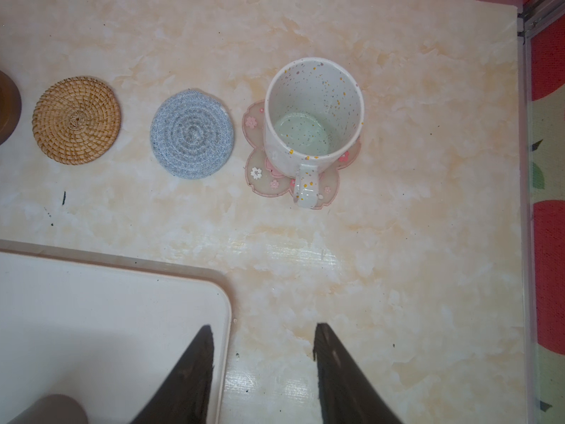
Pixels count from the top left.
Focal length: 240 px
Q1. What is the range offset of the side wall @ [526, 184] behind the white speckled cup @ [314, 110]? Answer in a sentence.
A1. How much farther the side wall @ [526, 184] is than the white speckled cup @ [314, 110] from the camera: 6.0 cm.

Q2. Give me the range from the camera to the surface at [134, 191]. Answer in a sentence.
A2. The z-distance from the camera to the surface at [134, 191] is 27.9 cm.

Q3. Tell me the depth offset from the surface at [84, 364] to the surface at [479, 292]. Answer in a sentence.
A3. The surface at [479, 292] sits deeper in the scene than the surface at [84, 364], by 5.8 cm.

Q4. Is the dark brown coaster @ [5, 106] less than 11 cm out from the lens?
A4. nope

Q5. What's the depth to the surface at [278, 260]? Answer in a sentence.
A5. The camera sees the surface at [278, 260] at a depth of 29.1 cm.

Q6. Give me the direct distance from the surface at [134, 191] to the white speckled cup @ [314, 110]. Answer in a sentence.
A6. The real-world distance between the surface at [134, 191] and the white speckled cup @ [314, 110] is approximately 24.0 cm.

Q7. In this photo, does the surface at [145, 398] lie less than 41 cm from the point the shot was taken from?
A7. yep

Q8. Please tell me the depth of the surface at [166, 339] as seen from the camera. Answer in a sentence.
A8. The camera sees the surface at [166, 339] at a depth of 26.6 cm.

